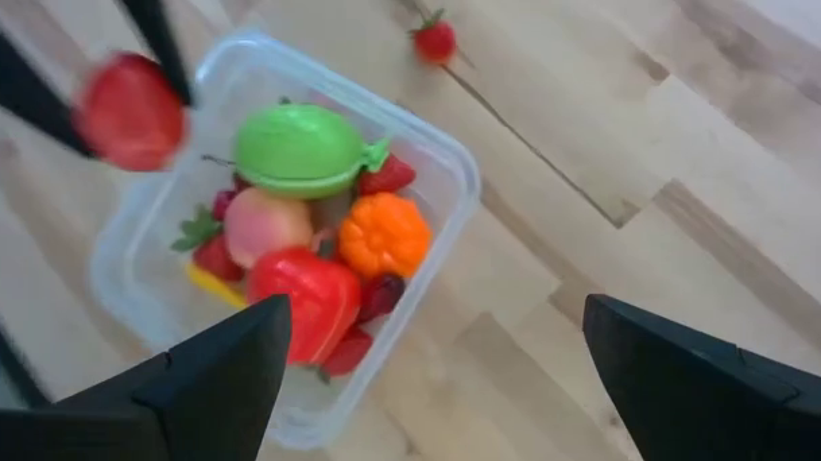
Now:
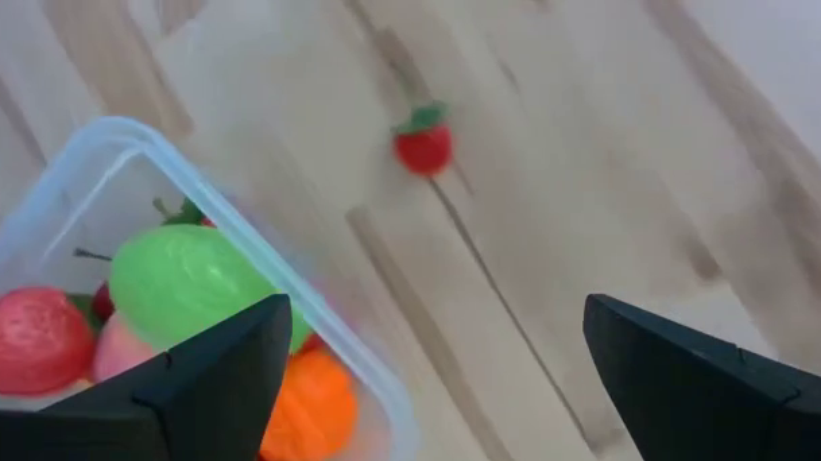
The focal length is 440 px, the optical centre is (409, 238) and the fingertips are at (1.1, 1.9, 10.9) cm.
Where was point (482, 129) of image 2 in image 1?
[474, 22]
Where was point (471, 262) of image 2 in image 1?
[492, 119]
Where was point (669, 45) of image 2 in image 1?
out of view
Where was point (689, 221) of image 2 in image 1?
[633, 42]
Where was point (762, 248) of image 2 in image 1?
[690, 46]
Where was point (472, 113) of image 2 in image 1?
[464, 14]
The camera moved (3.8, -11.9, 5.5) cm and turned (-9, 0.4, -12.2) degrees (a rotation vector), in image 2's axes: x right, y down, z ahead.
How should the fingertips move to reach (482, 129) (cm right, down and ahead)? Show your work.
Same point in image 1: (474, 22)
Lens distortion: small
Corrected for the turn = (474, 22) rotated by (9, -0.4, 12.2) degrees = (533, -50)
Shift in y = -50 - 129 = -179 px
Pixels from centre = -50 - 238 = -288 px
Depth = (focal length · move down - pixels from centre · move ahead) / shift = (440 · (-11.9) - (-288) · 5.5) / (-179) = (-5236 - (-1584)) / (-179) = -3652 / (-179) = 20.4 cm
Right of the camera = (x - centre x) · depth / focal length = (482 - 409) · 20.4 / 440 = 3.4 cm
Down from the camera = (y - centre y) · depth / focal length = (129 - 238) · 20.4 / 440 = -5.1 cm
From the fingertips = (right, down, depth) - fingertips = (3.4, -5.1, 20.4) - (1.1, 1.9, 10.9) = (2.3, -7.0, 9.5) cm
Between the fingers? no
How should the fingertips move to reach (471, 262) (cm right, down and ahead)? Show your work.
Same point in image 1: (492, 119)
Lens distortion: small
Corrected for the turn = (492, 119) rotated by (9, -0.4, 12.2) degrees = (525, 63)
Shift in y = 63 - 262 = -199 px
Pixels from centre = 63 - 238 = -175 px
Depth = (focal length · move down - pixels from centre · move ahead) / shift = (440 · (-11.9) - (-175) · 5.5) / (-199) = (-5236 - (-962.5)) / (-199) = -4273.5 / (-199) = 21.5 cm
Right of the camera = (x - centre x) · depth / focal length = (471 - 409) · 21.5 / 440 = 3.0 cm
Down from the camera = (y - centre y) · depth / focal length = (262 - 238) · 21.5 / 440 = 1.2 cm
From the fingertips = (right, down, depth) - fingertips = (3.0, 1.2, 21.5) - (1.1, 1.9, 10.9) = (1.9, -0.7, 10.6) cm
Between the fingers? no
